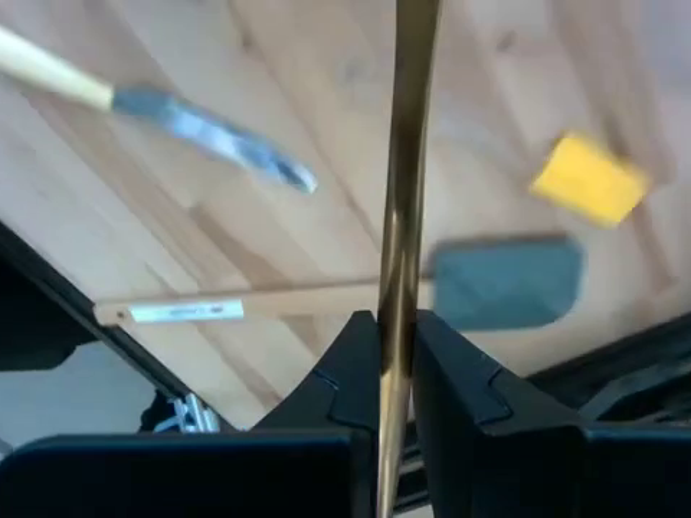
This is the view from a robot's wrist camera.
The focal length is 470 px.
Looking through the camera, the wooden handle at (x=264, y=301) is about 296 mm away.
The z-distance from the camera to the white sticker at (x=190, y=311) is 301 mm.
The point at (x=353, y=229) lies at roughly 267 mm from the camera.
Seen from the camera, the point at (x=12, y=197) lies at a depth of 267 mm.
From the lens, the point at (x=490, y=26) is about 208 mm away.
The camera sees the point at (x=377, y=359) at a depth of 81 mm.
